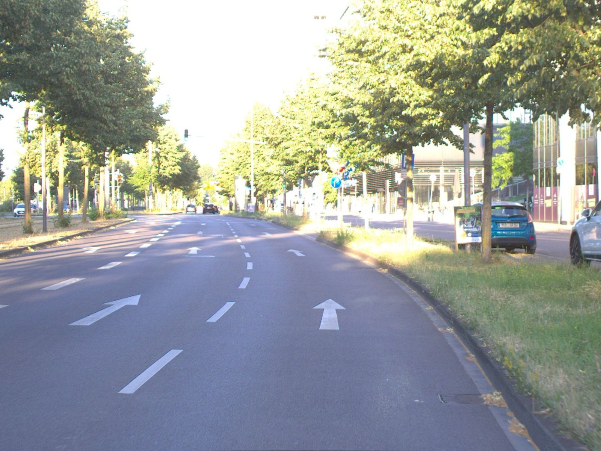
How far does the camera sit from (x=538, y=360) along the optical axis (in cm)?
1085

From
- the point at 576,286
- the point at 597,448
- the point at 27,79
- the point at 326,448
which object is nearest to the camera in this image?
the point at 597,448

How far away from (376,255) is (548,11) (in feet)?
62.0

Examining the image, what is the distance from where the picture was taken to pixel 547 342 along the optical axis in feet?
37.8

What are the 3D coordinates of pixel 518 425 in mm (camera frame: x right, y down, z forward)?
(1578, 1433, 9316)

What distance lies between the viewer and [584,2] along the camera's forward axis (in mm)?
15489

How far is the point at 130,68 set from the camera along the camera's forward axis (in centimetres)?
5327

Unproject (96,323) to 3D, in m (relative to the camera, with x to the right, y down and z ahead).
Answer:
(-2.47, 1.18, 15.60)

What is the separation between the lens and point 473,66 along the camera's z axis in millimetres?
24221

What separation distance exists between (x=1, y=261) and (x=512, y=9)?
15986mm

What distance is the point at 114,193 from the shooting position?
75600 millimetres

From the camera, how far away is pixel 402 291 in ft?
73.0

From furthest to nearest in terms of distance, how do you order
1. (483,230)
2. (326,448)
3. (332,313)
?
(483,230)
(332,313)
(326,448)

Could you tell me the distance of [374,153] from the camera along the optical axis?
4570 cm

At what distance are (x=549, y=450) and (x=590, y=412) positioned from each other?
18.5 inches

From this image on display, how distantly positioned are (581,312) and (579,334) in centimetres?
300

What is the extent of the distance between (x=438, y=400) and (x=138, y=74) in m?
45.1

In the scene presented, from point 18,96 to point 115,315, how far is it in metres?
18.2

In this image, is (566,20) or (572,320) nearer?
(572,320)

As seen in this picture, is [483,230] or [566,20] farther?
[483,230]

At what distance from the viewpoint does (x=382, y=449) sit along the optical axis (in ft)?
27.2

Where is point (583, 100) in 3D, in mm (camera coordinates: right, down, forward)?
(3445, -1507, 15650)
